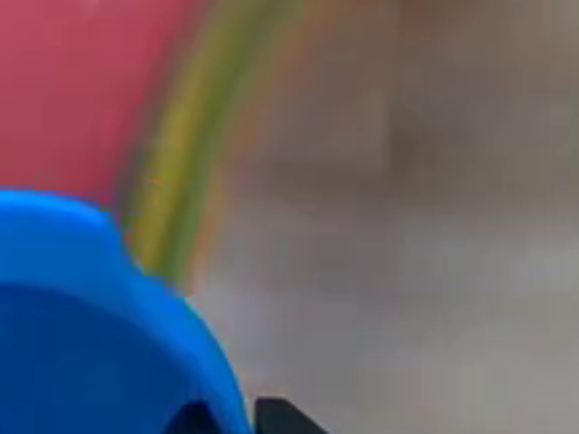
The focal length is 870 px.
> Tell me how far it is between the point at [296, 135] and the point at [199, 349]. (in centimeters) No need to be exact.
9 centimeters
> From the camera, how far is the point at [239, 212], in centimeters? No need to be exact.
18 centimeters
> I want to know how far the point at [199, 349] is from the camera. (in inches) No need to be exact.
4 inches
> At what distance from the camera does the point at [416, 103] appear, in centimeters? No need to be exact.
17 centimeters
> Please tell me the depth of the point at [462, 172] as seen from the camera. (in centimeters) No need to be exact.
17 centimeters
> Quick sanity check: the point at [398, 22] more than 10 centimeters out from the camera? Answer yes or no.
Yes
